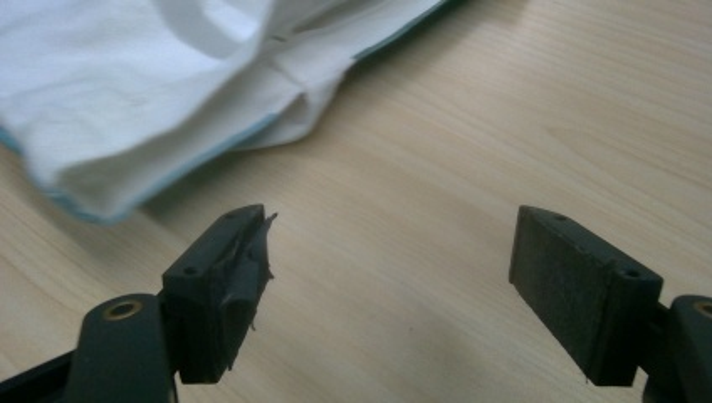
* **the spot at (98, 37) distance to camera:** 211 millimeters
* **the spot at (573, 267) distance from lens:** 75 millimeters
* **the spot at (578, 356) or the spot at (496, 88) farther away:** the spot at (496, 88)
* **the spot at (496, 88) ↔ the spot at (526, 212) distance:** 138 millimeters
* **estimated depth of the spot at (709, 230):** 166 millimeters
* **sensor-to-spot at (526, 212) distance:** 91 millimeters
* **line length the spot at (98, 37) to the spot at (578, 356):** 271 millimeters
